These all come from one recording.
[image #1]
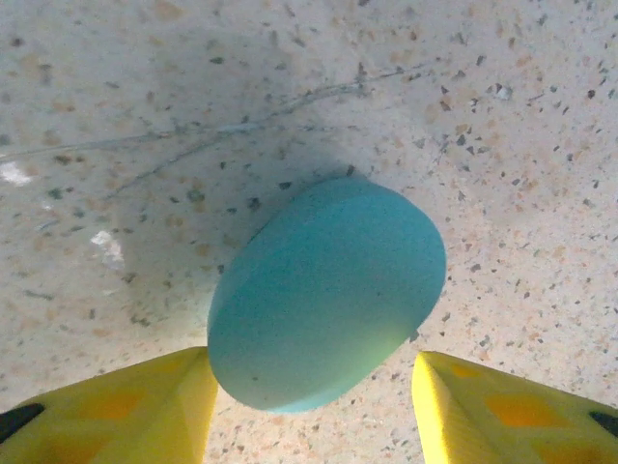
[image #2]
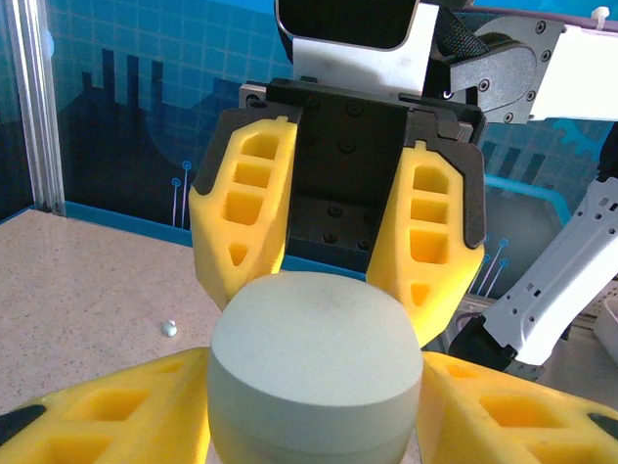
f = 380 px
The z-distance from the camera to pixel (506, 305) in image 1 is 4.9 in.
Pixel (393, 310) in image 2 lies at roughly 3.2 in from the camera.
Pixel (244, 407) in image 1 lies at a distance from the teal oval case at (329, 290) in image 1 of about 2.4 in.
